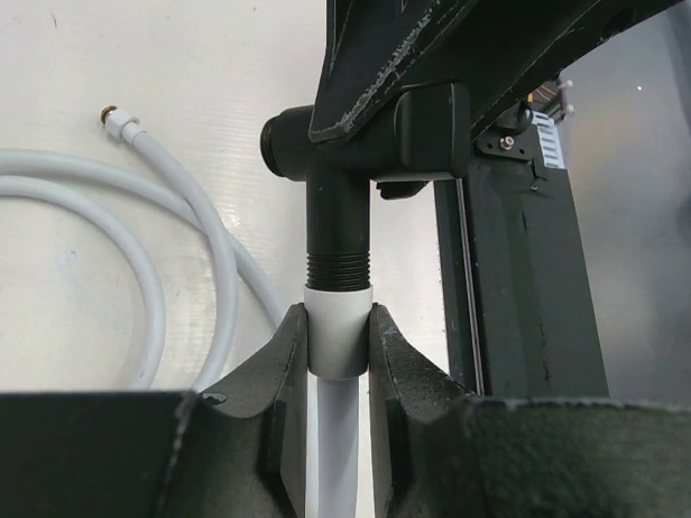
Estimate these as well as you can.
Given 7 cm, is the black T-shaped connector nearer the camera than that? no
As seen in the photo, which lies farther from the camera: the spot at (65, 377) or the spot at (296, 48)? spot at (296, 48)
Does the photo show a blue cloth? no
